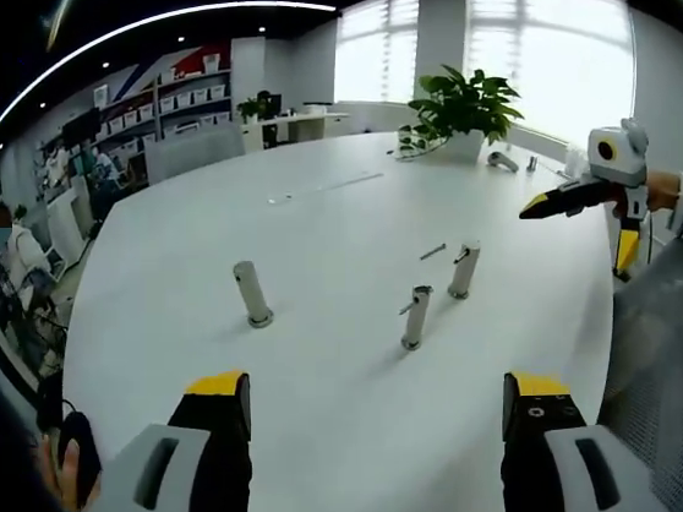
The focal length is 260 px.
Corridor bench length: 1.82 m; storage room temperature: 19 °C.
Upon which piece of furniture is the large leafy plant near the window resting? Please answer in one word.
Table
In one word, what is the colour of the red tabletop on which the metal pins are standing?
White
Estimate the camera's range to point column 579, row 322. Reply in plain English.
Somewhere near 20.6 centimeters.
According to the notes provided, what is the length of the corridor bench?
The corridor bench is 1.82 m long.
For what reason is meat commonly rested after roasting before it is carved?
Resting allows the meat to retain more of its juices when it is carved.
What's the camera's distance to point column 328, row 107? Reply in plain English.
Its depth is about 374.4 centimeters.
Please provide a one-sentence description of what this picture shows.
A wide-angle view shows a gripper with yellow-tipped jaws above a white table holding several upright metal pins and a leafy green plant, with another yellow-tipped gripper held at the right and office shelves in the background.
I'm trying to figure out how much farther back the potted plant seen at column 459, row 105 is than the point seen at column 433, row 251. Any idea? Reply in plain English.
That's about 34.8 centimeters.
